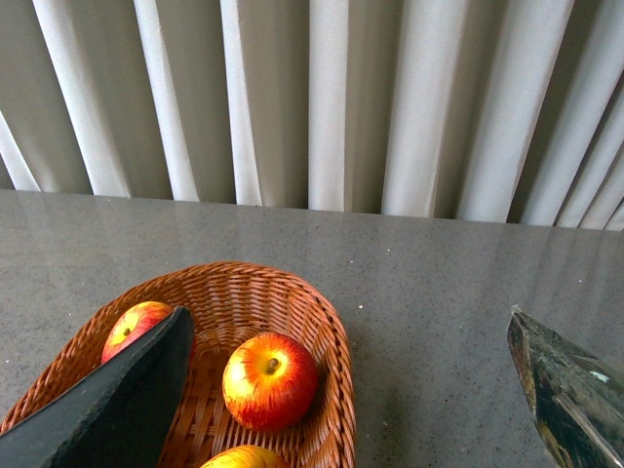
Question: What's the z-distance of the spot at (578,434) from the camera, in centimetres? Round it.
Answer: About 7 centimetres

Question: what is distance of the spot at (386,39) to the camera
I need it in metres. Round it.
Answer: About 0.54 metres

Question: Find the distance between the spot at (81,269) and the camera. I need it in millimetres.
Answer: About 533 millimetres

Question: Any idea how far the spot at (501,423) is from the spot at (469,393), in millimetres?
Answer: About 36 millimetres

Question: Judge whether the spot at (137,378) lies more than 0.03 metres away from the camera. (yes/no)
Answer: Yes

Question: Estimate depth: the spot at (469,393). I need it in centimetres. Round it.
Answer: About 37 centimetres

